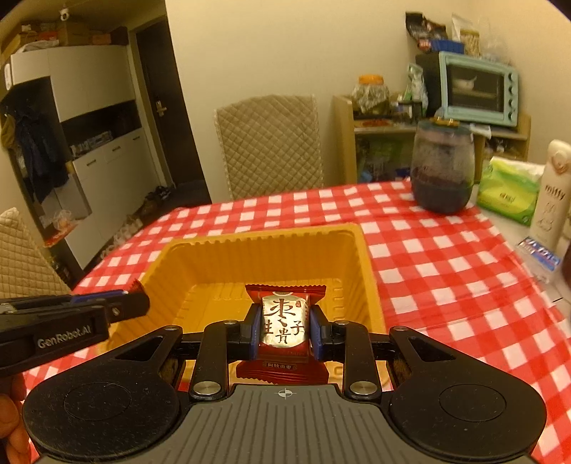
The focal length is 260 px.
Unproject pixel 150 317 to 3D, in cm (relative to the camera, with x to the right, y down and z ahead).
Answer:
(-16.5, 8.7, 29.0)

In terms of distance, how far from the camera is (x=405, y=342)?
7.8 cm

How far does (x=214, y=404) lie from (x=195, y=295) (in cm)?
33.3

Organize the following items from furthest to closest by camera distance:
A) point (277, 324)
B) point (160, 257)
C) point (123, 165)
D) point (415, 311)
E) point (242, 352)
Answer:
point (123, 165)
point (160, 257)
point (415, 311)
point (277, 324)
point (242, 352)

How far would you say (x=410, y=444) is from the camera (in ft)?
0.122

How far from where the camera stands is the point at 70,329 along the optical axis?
0.088 meters

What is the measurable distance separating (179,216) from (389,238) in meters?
0.462

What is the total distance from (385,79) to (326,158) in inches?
20.65

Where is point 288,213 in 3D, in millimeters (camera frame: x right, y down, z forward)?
(6, -66, 521)

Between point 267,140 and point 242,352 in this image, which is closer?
point 242,352

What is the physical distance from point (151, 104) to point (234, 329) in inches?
133.85

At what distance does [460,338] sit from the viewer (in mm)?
233

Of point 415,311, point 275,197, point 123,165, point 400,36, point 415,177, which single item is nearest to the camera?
point 415,311

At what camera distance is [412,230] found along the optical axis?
0.405 metres

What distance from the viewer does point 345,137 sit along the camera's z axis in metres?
1.005

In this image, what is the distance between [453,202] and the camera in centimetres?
40.4

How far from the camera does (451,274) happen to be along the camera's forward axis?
1.021 feet

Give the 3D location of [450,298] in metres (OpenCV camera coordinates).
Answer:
(0.205, 0.063, 0.279)

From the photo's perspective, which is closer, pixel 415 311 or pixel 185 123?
pixel 415 311

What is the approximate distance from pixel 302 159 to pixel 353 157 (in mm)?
242

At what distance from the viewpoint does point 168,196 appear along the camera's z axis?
2898mm

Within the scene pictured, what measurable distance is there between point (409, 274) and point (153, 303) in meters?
0.334

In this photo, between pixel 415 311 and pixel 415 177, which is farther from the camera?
pixel 415 177
